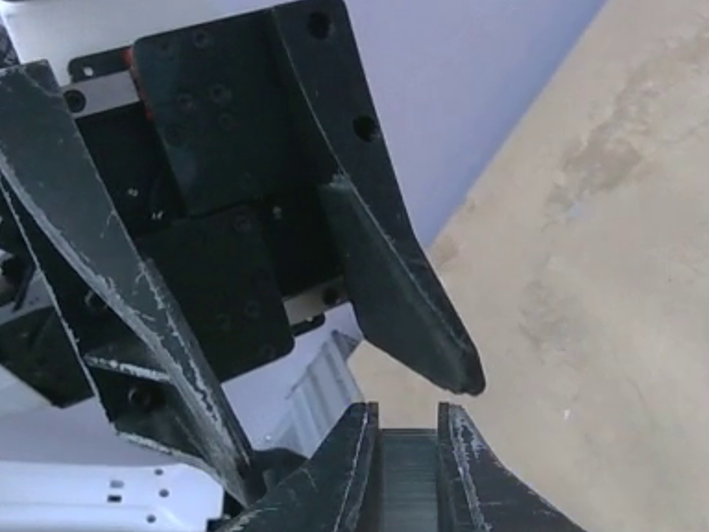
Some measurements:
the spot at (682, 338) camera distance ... 42.1 centimetres.
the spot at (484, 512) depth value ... 8.5 centimetres.
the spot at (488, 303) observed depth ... 59.9 centimetres.
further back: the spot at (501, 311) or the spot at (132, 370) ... The spot at (501, 311).
